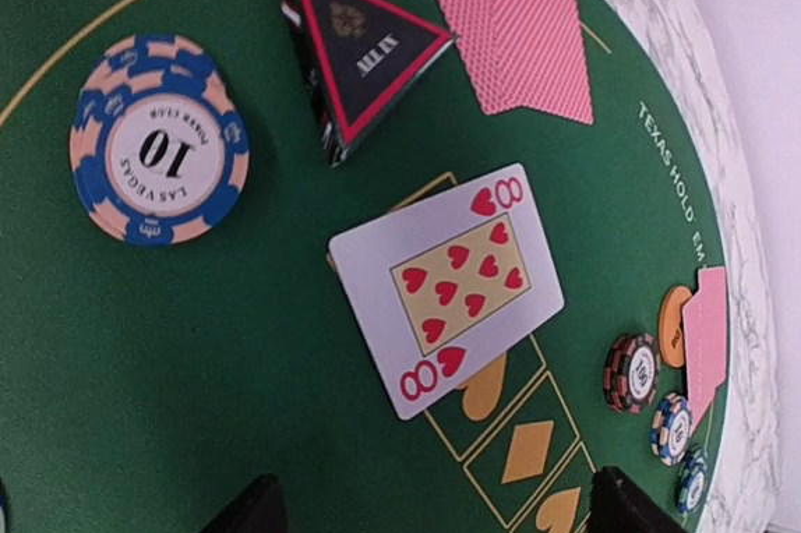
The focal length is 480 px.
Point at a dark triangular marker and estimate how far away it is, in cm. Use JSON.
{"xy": [367, 48], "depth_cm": 13.6}
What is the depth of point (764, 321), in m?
0.399
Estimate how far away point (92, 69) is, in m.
0.097
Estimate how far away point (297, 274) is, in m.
0.132
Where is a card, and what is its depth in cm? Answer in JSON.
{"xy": [451, 278], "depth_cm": 16.4}
